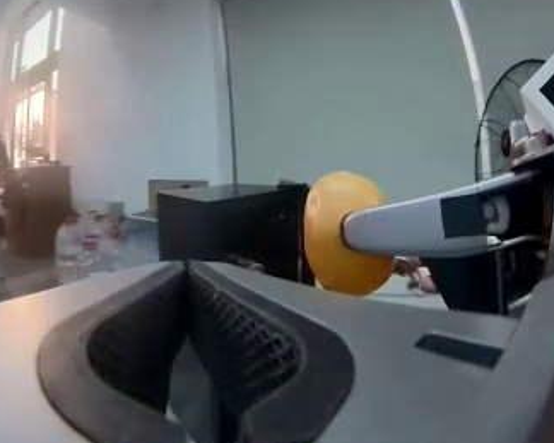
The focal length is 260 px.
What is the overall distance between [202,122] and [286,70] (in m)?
0.81

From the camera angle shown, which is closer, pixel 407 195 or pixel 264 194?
pixel 264 194

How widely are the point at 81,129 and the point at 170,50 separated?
1.60 m

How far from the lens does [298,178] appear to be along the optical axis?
83.17 inches

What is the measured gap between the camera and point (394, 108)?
181.9cm

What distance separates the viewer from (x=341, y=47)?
1.77 meters

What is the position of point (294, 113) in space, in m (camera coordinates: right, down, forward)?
(0.175, -0.827, 1.984)

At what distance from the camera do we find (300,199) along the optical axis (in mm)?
990

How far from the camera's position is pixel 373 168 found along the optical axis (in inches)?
77.45

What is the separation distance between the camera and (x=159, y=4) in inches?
68.73

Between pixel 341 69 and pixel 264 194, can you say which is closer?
pixel 264 194

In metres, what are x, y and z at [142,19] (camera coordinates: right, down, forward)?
(-1.254, -2.012, 1.827)

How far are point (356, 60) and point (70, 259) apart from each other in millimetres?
2730

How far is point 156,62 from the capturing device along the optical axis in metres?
1.91

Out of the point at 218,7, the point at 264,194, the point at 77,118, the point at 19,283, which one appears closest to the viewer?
the point at 264,194

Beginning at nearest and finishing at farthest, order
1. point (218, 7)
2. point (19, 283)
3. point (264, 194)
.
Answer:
1. point (264, 194)
2. point (19, 283)
3. point (218, 7)

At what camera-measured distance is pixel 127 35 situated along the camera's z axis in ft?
6.26

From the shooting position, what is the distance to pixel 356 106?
187.1 cm

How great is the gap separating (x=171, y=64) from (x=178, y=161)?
36.06 inches

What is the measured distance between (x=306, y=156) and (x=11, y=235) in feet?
10.01

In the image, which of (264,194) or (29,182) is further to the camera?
(29,182)

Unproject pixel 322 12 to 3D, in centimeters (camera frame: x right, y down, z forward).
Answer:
(48.7, -159.1, 170.9)

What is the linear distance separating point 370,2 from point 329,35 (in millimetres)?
428
